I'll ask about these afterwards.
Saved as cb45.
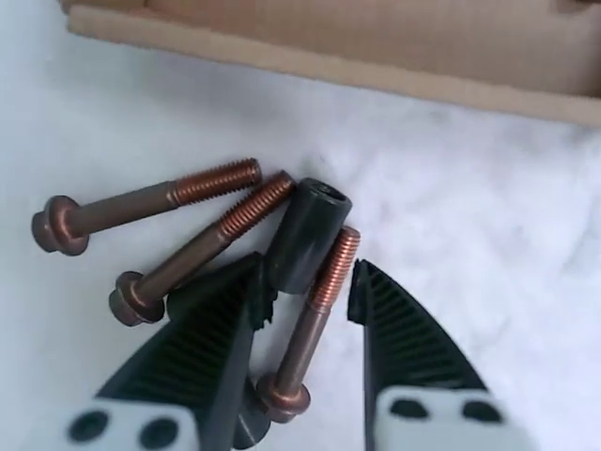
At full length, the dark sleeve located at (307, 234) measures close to 37 mm.
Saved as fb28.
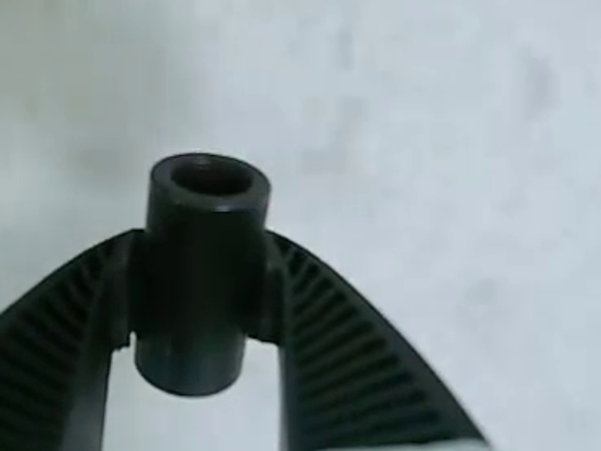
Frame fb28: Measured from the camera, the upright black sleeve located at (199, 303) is 116 mm away.
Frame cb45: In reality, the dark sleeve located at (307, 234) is 18 mm wide.
